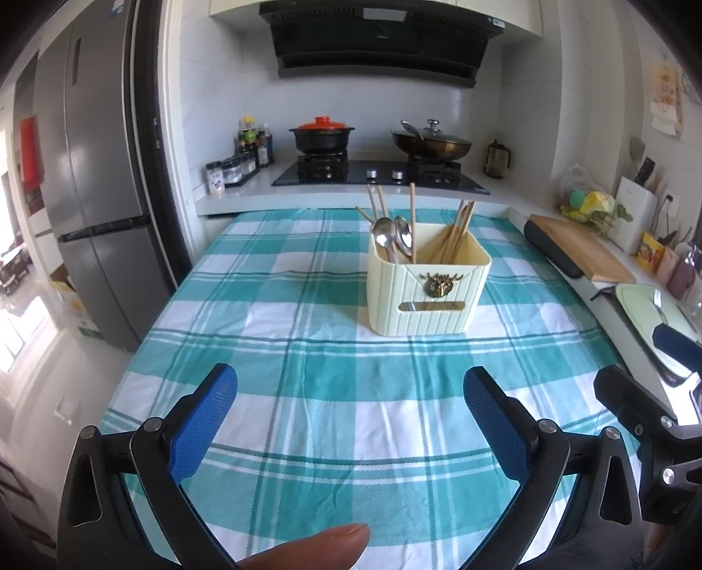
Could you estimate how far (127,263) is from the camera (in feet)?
2.665

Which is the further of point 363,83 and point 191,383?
point 363,83

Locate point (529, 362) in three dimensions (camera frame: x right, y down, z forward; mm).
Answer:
(273, 109, 334)

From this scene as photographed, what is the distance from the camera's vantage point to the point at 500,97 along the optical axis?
926 millimetres

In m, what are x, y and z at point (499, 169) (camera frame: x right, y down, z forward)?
(0.717, -0.571, 1.050)

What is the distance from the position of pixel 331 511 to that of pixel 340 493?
0.074ft

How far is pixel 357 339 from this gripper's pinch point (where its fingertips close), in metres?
0.255

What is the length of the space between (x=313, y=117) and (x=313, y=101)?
78mm

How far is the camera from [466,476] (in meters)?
0.216

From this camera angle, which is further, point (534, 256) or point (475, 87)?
point (475, 87)

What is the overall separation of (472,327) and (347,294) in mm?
216

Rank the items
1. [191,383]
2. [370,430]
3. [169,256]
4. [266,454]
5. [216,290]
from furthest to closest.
[169,256] > [216,290] > [191,383] > [370,430] > [266,454]

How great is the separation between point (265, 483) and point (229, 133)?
1.172m

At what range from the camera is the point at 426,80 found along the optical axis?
0.937m

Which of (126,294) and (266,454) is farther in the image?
(126,294)

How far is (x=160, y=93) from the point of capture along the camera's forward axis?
0.462m

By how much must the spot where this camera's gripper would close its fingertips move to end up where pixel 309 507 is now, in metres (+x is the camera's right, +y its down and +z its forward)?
(-0.037, 0.175, 0.068)

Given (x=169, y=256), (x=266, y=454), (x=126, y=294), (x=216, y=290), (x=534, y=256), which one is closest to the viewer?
(x=266, y=454)

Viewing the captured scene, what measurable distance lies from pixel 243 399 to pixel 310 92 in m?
1.254

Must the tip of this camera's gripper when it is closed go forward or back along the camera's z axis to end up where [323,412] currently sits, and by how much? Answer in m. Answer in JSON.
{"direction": "forward", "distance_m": 0.159}

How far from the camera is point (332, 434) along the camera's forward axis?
26.7cm

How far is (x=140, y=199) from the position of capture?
2.171ft

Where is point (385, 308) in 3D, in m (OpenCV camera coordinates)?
(0.048, 0.023, 0.355)

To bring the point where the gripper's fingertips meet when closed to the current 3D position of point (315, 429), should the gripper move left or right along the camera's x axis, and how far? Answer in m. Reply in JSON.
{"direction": "left", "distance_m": 0.036}

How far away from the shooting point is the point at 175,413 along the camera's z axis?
0.071 meters

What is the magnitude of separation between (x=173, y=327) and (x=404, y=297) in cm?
37.4

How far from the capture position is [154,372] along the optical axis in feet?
1.024
